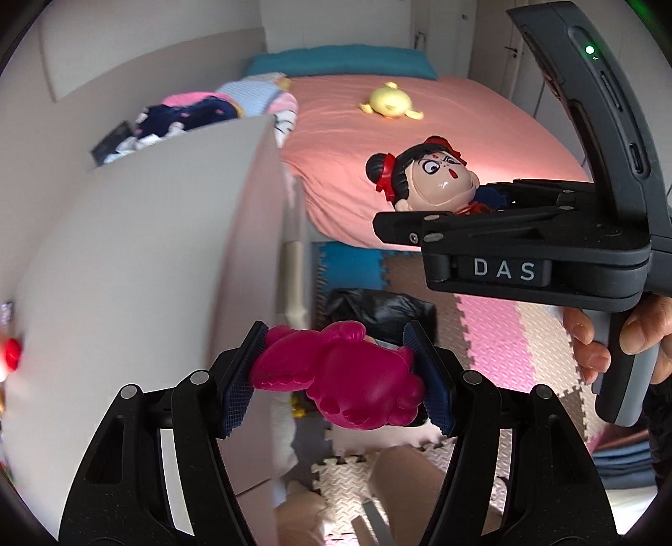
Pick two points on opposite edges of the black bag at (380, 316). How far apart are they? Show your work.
Actual size ≈ 32.7 cm
Edges: (324, 308), (436, 325)
Apparent size = sqrt((436 - 324)^2 + (325 - 308)^2) = 113 px
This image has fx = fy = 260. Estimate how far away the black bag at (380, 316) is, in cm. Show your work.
Depth = focal length * actual size / apparent size = 260 * 32.7 / 113 = 75.2 cm
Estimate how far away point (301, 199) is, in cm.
75.2
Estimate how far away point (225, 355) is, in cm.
9.0
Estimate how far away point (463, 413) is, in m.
0.064
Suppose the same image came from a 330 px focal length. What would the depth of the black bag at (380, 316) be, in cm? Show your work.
Depth = focal length * actual size / apparent size = 330 * 32.7 / 113 = 95.5 cm
